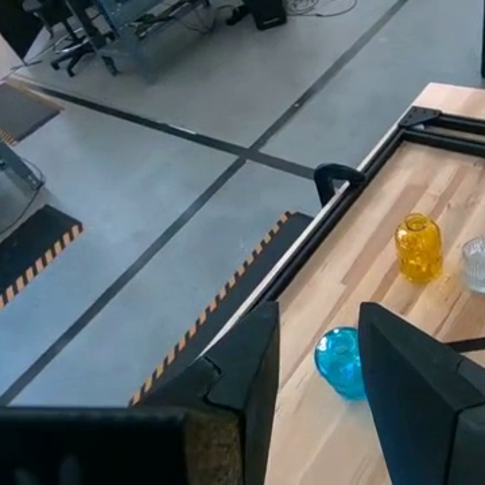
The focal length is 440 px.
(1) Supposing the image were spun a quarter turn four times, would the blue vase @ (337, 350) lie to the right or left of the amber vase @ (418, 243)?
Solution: Left
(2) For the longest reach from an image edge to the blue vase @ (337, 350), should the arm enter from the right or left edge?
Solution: Left
